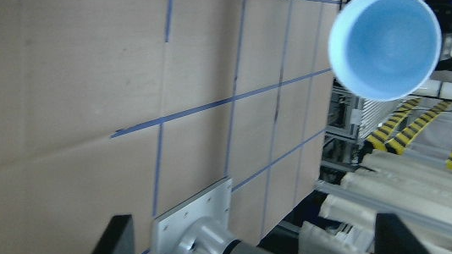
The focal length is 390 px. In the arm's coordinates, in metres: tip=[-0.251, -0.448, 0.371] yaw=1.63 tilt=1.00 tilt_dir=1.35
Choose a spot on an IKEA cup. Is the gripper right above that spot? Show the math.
IKEA cup: at (386, 34)
Going straight down, the gripper lands: left of the picture
Offset right in the picture ≈ 0.245 m
Offset up in the picture ≈ 0.028 m
Picture right, in the arm's axes = (cos(yaw), sin(yaw)) = (cos(1.63), sin(1.63)) = (-0.059, 0.998)
Picture up, in the arm's axes = (-sin(yaw), cos(yaw)) = (-0.998, -0.059)
Move = offset right · picture right + offset up · picture up = 0.245 · (-0.059, 0.998) + 0.028 · (-0.998, -0.059) = (-0.042, 0.243) m
New position = tip + move = (-0.251, -0.448) + (-0.042, 0.243) = (-0.293, -0.205) m
Distance to move = √((-0.042)² + 0.243²) = 0.247 m
Lined up (within 0.02 m)? 0.247 ≥ 0.02, so no
